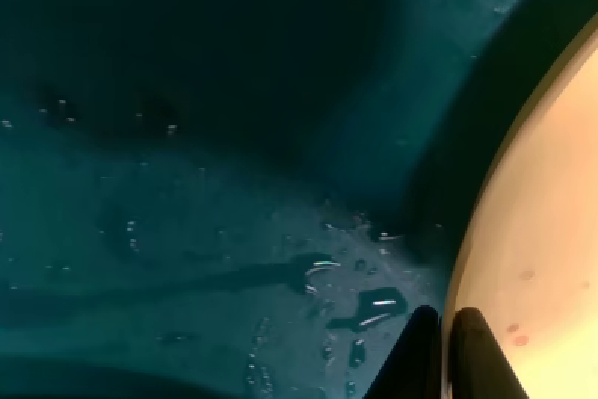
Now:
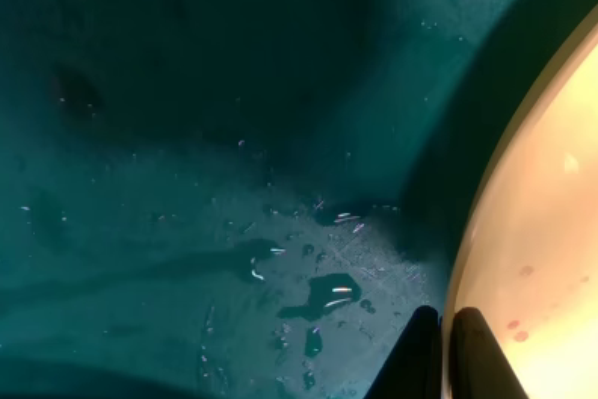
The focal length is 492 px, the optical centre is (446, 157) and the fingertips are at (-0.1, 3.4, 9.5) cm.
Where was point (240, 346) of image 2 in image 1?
[287, 356]
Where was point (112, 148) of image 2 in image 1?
[183, 164]
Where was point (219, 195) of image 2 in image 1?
[280, 211]
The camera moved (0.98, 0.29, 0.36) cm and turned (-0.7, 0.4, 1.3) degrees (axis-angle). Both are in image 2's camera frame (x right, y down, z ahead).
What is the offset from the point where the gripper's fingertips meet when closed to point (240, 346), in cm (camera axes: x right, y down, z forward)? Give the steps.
Match in image 1: (287, 356)
Lens distortion: small
Corrected for the turn = (287, 356) rotated by (0.7, -0.4, -1.3) degrees = (288, 353)
Parallax in x = 288 - 240 = 48 px
Pixels from centre = 288 - 446 = -158 px
Depth = (focal length * move right - pixels from centre * move ahead) / parallax = (492 * 0.98 - (-158) * 0.36) / 48 = (482.16 - (-56.88)) / 48 = 539.04 / 48 = 11.2 cm
Right of the camera = (x - centre x) * depth / focal length = (240 - 446) * 11.2 / 492 = -4.7 cm
Down from the camera = (y - centre y) * depth / focal length = (346 - 157) * 11.2 / 492 = 4.3 cm
Offset = (right, down, depth) - fingertips = (-4.7, 4.3, 11.2) - (-0.1, 3.4, 9.5) = (-4.6, 0.9, 1.7) cm
Would closing now pinch that exact spot? maybe
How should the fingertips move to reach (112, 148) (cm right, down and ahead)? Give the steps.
Match in image 1: (183, 164)
Lens distortion: small
Corrected for the turn = (183, 164) rotated by (0.7, -0.4, -1.3) degrees = (179, 164)
Parallax in x = 179 - 112 = 67 px
Pixels from centre = 179 - 446 = -267 px
Depth = (focal length * move right - pixels from centre * move ahead) / parallax = (492 * 0.98 - (-267) * 0.36) / 67 = (482.16 - (-96.12)) / 67 = 578.28 / 67 = 8.6 cm
Right of the camera = (x - centre x) * depth / focal length = (112 - 446) * 8.6 / 492 = -5.8 cm
Down from the camera = (y - centre y) * depth / focal length = (148 - 157) * 8.6 / 492 = -0.2 cm
Offset = (right, down, depth) - fingertips = (-5.8, -0.2, 8.6) - (-0.1, 3.4, 9.5) = (-5.7, -3.6, -0.9) cm
Would closing now pinch that exact spot? no
